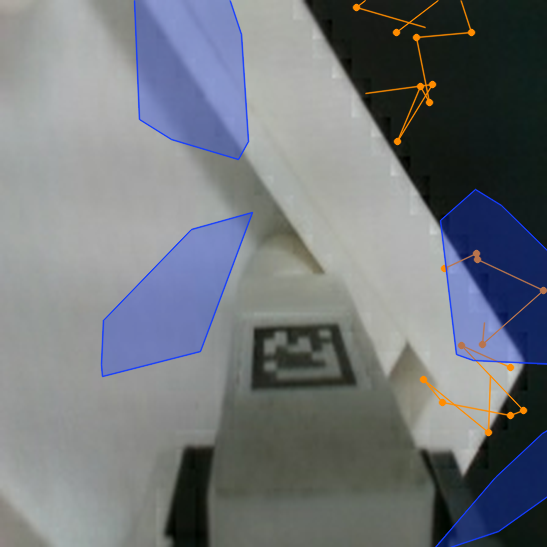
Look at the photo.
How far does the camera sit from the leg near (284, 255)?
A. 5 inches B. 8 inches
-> A. 5 inches
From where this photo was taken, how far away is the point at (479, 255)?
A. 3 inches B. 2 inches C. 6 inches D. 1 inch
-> C. 6 inches
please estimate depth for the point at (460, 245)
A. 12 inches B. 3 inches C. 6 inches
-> C. 6 inches
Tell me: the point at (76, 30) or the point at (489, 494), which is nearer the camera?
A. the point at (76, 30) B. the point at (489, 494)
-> A. the point at (76, 30)
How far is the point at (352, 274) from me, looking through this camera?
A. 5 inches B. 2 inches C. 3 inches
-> A. 5 inches
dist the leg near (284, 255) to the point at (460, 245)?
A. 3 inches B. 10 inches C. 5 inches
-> A. 3 inches
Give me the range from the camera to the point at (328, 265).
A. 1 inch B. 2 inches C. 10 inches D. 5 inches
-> D. 5 inches
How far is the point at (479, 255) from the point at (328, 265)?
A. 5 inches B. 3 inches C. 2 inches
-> B. 3 inches
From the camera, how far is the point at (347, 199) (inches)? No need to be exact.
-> 4 inches.
